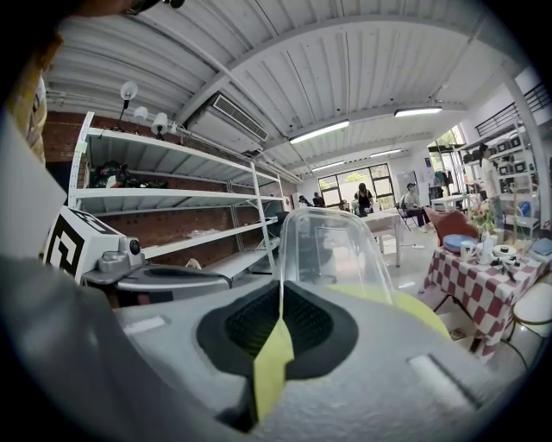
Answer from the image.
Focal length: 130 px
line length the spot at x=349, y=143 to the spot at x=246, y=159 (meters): 3.41
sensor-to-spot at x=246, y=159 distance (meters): 2.81
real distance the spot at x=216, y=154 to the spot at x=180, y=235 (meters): 1.62
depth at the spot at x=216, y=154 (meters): 2.20
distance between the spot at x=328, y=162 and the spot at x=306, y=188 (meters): 1.56
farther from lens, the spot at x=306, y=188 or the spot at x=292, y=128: spot at x=306, y=188
